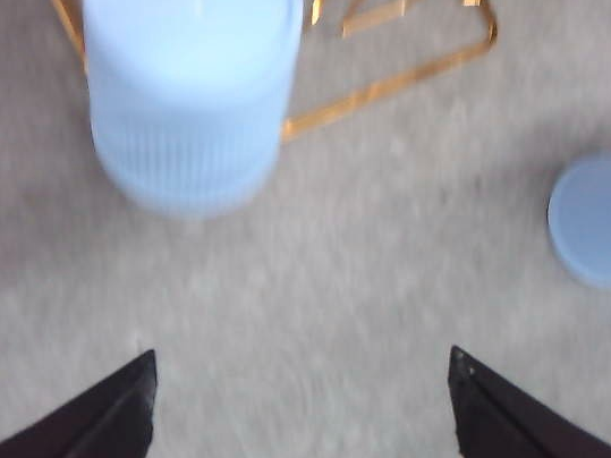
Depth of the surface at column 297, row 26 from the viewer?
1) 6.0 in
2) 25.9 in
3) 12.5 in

1) 6.0 in

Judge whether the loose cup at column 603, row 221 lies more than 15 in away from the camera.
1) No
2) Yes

1) No

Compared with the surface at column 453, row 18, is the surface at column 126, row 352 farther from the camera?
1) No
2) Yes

1) No

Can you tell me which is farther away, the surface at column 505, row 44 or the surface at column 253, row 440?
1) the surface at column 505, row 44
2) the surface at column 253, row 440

1) the surface at column 505, row 44

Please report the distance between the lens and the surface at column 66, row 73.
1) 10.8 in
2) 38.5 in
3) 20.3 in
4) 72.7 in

1) 10.8 in

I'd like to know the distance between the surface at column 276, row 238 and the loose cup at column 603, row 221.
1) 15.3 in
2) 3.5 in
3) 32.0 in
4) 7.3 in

4) 7.3 in

